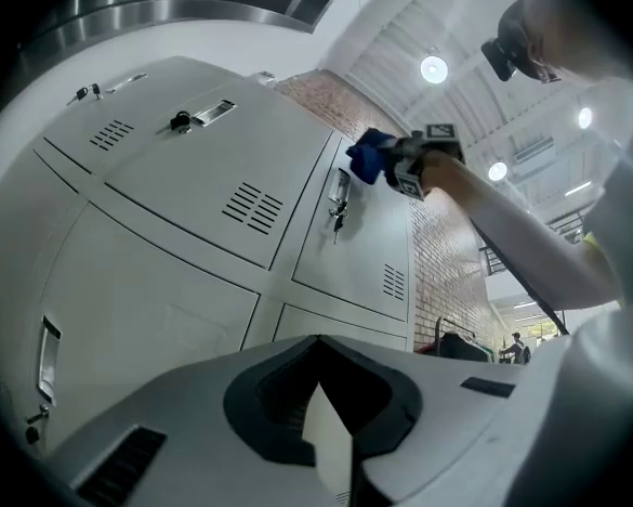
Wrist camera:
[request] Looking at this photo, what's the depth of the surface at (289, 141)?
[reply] Approx. 28.3 centimetres.
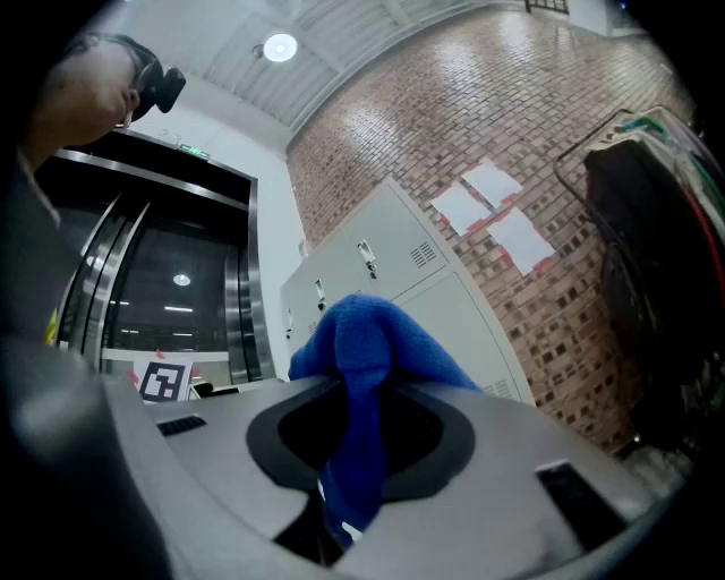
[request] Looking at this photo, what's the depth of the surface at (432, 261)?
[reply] Approx. 48.8 centimetres.
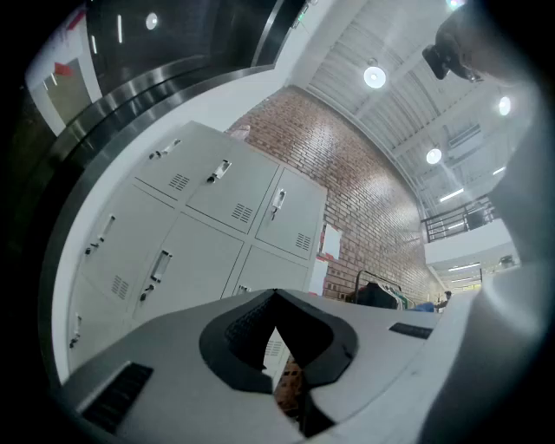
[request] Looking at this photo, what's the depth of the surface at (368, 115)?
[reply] Approx. 276.2 centimetres.
